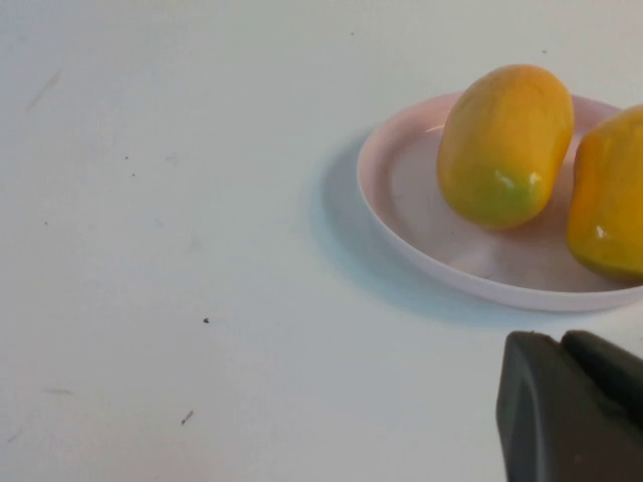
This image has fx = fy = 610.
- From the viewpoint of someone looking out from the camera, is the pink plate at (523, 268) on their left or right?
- Right.
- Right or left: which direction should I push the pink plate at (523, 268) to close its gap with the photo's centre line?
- Left.
